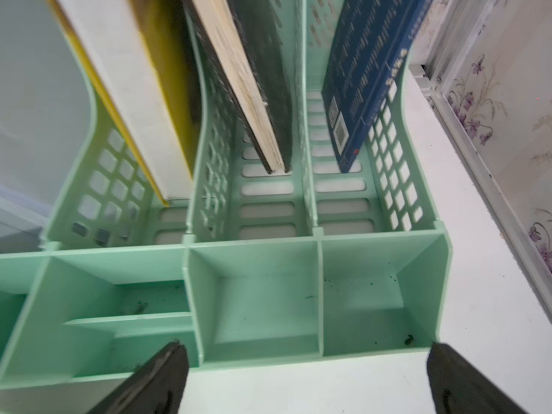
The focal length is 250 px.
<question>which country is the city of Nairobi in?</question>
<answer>Kenya</answer>
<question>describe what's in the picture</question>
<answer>A mint green plastic organizer with a few books standing in its back slots and mostly empty compartments in front sits on a white surface, with two dark gripper fingers at the bottom edge.</answer>
<question>depth from camera for the point at (296, 383)
Give it in cm. Format: JSON</question>
<answer>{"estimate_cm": 19.2}</answer>
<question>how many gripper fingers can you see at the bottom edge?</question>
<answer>Two</answer>
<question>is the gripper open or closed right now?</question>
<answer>Open</answer>
